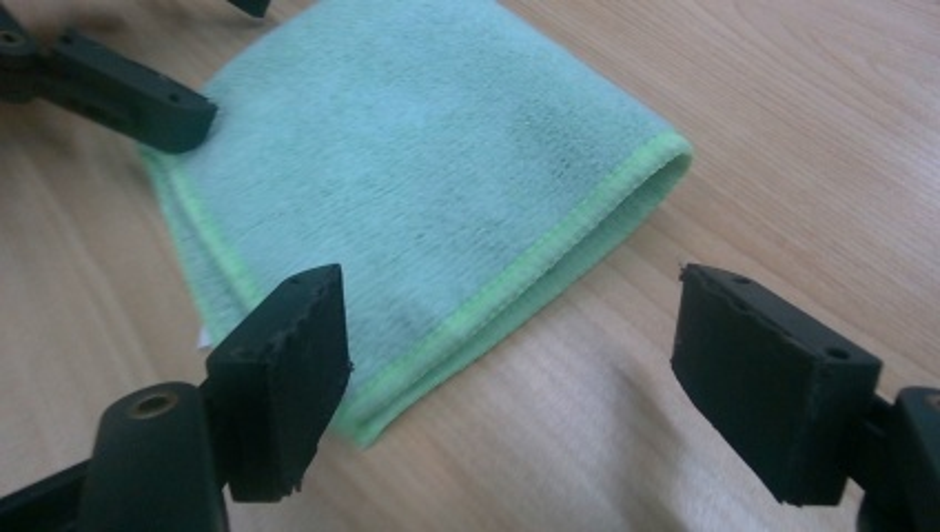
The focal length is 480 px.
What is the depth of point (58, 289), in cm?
14.5
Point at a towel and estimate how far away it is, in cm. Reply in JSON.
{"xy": [426, 156], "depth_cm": 13.6}
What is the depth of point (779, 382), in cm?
6.9
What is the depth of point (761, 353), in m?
0.072
